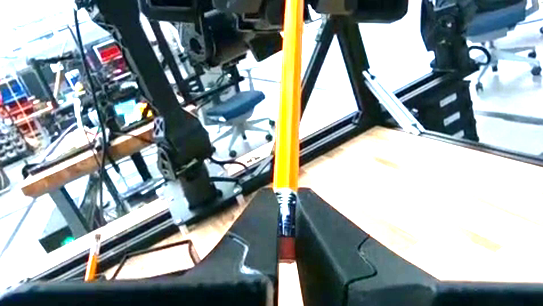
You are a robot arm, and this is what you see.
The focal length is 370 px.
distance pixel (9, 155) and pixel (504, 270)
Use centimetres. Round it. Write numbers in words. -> Five hundred eighty-four centimetres
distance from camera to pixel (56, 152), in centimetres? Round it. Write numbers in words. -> One hundred seventy-three centimetres
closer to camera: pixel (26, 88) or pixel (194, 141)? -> Pixel (194, 141)
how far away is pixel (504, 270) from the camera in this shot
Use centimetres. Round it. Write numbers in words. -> Thirty-four centimetres
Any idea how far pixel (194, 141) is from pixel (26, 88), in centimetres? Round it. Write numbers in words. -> Five hundred seven centimetres
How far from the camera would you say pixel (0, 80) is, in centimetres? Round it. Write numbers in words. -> Four hundred fifty-one centimetres
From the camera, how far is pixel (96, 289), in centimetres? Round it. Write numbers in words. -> Three centimetres
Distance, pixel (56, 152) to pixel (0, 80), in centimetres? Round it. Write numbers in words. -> Three hundred seventy-eight centimetres
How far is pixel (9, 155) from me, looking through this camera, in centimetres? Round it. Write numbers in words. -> Four hundred eighty-three centimetres
